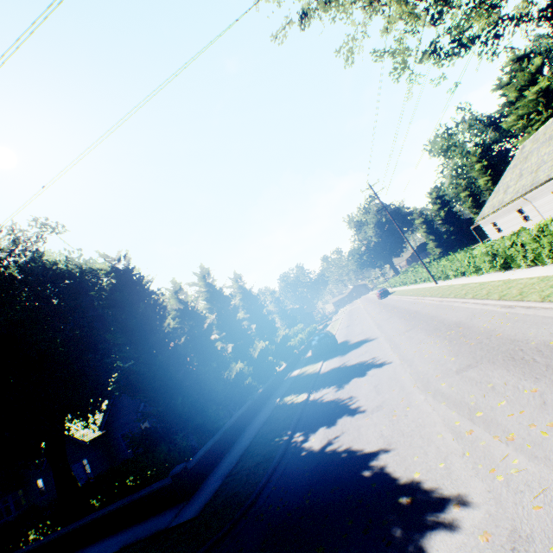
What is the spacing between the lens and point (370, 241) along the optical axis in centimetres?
7438

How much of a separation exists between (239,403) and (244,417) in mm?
1732

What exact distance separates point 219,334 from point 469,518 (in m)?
18.2

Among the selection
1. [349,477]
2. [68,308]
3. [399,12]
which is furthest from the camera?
[399,12]

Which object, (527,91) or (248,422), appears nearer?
(248,422)

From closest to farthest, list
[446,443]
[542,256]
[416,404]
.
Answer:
[446,443] < [416,404] < [542,256]

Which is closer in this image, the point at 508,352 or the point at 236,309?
the point at 508,352

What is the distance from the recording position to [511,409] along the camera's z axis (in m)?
4.88

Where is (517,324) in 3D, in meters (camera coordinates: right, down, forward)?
(7.17, 1.43, 8.23)

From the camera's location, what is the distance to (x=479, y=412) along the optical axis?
5230 millimetres

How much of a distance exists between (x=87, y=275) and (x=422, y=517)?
17565mm

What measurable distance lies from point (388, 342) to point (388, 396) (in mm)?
6970

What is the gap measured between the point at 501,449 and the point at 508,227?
3328 centimetres

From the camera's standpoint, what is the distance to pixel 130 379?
1280cm

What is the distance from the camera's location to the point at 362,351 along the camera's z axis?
16.1 metres

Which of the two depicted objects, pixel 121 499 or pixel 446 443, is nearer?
pixel 446 443

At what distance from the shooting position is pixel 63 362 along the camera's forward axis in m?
12.3

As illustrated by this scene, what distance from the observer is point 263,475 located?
24.4ft

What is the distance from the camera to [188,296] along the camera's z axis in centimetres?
1777

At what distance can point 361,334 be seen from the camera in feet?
72.4

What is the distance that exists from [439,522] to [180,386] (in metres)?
10.8

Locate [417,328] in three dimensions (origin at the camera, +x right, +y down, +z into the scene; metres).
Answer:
(7.22, 2.67, 14.14)

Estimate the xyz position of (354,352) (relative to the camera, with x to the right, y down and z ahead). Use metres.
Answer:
(4.75, 4.65, 16.81)
